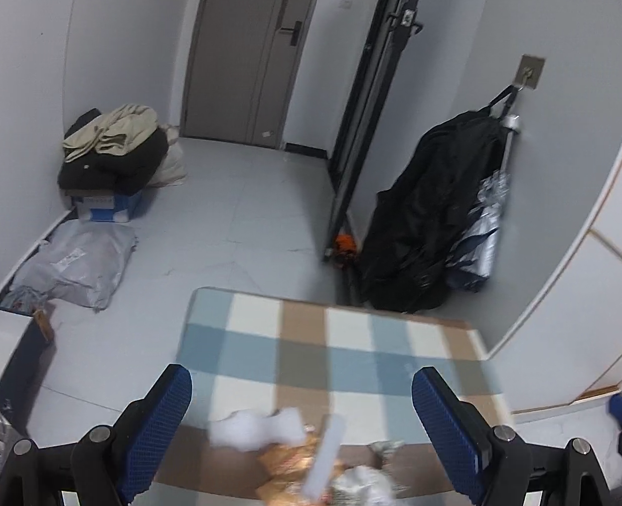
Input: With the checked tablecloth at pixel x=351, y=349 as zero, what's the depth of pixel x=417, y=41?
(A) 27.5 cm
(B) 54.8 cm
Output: (B)
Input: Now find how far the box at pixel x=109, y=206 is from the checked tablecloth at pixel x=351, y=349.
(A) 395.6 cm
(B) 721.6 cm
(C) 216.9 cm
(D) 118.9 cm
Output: (D)
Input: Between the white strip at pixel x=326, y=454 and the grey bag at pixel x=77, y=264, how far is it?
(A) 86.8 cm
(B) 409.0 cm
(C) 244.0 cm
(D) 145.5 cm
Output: (A)
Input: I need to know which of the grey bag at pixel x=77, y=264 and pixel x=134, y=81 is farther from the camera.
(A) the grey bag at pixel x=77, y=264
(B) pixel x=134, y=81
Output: (B)
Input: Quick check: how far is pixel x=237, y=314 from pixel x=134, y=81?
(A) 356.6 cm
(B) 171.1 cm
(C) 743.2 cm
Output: (B)
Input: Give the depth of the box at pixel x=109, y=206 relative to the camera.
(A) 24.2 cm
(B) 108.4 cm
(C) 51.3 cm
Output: (B)
